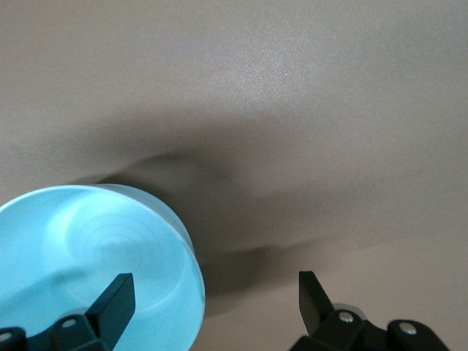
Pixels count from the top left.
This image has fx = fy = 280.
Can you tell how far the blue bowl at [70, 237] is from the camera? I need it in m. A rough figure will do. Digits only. 0.18
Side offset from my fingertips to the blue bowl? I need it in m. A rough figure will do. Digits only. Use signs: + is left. 0.10
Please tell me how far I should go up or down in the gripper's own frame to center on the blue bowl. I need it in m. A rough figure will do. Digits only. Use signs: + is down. -0.02
